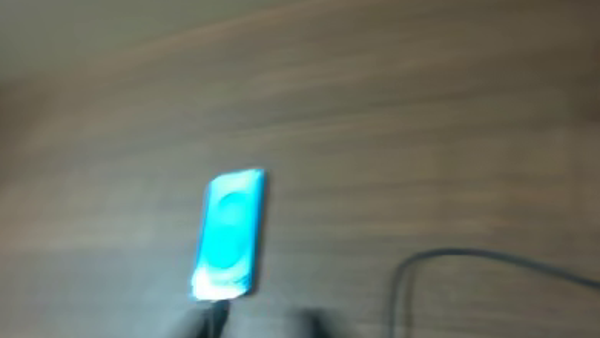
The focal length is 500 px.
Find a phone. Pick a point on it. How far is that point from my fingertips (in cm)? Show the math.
Where the fingertips would meet: at (264, 332), depth ≈ 9.5 cm
Phone: at (234, 194), depth ≈ 56.2 cm
Ahead = object depth − fingertip depth = 56.2 − 9.5 = 46.7 cm
Right of the fingertips ≈ -3.5 cm
Down from the fingertips ≈ 1.6 cm
Total distance = √(ahead² + right² + down²) = √(46.7² + (-3.5)² + 1.6²) = 46.9 cm
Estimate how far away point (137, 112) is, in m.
0.750
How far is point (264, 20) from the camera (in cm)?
74.0
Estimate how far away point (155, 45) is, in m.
0.836
